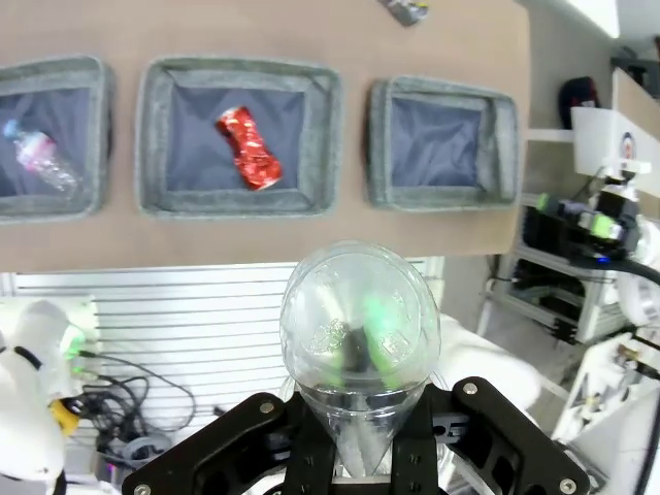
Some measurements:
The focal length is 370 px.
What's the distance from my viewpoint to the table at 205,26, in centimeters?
Roughly 47.7 cm from the viewpoint.

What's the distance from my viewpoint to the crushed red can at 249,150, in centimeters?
Roughly 51.3 cm from the viewpoint.

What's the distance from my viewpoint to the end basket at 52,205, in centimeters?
Roughly 45.6 cm from the viewpoint.

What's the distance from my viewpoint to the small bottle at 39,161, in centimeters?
Roughly 39.9 cm from the viewpoint.

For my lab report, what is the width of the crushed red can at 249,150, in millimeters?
Around 46 mm, I'd say.

